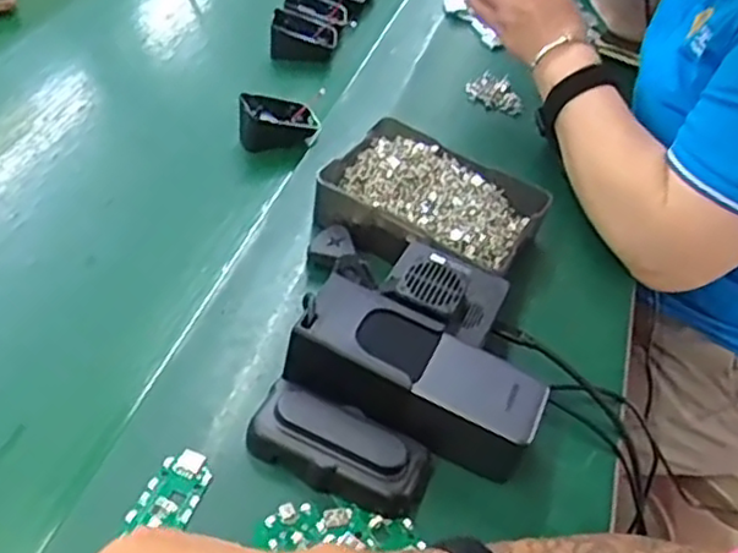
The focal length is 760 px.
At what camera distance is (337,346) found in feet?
1.50

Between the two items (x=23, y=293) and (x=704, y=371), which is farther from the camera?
(x=704, y=371)

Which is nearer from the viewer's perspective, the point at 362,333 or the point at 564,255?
the point at 362,333

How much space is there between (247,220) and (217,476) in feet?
0.77

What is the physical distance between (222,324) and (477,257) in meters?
0.20

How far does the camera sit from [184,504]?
432 mm

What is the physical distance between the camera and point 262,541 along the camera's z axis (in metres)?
0.42

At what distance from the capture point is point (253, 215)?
0.62m

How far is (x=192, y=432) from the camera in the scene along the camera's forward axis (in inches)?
18.32

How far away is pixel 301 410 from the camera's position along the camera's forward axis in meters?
0.46

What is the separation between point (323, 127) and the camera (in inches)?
28.46

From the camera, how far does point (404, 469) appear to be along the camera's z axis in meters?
0.45

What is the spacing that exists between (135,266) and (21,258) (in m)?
0.08

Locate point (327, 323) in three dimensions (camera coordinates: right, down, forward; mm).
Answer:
(-25, 29, 467)

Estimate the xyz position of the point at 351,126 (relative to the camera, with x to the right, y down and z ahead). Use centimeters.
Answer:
(-1.6, -14.2, 72.4)

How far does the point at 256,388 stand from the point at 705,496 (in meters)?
0.53

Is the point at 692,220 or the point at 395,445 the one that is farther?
the point at 692,220

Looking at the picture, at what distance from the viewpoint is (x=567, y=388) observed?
0.52 m

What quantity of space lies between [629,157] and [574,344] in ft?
0.51

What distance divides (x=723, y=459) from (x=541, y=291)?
0.31 m

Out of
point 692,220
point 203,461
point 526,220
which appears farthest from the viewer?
point 526,220

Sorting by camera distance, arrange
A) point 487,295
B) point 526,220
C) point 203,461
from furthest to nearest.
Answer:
point 526,220
point 487,295
point 203,461

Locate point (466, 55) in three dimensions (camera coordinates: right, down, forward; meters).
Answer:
(0.112, -0.253, 0.873)
